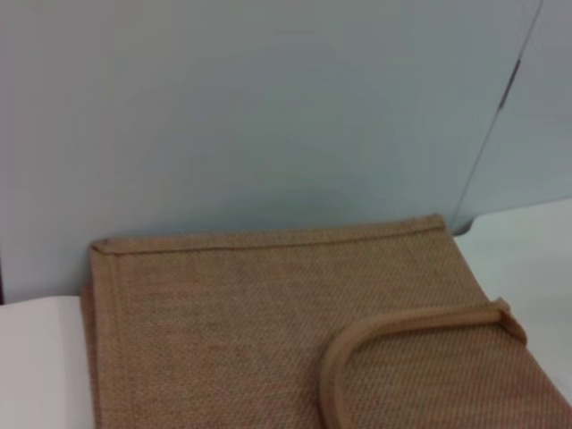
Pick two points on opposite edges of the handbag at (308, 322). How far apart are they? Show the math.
Actual size ≈ 26.4 cm
Edges: (85, 322), (517, 322)
Apparent size = 517 - 85 = 432 px
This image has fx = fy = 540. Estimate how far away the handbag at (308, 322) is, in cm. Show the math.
Distance from the camera = focal length * actual size / apparent size = 540 * 26.4 / 432 = 33.0 cm
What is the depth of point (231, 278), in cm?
34.6
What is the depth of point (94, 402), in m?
0.278
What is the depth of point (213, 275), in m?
0.345
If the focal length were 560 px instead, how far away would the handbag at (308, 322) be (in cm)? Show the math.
Distance from the camera = focal length * actual size / apparent size = 560 * 26.4 / 432 = 34.2 cm
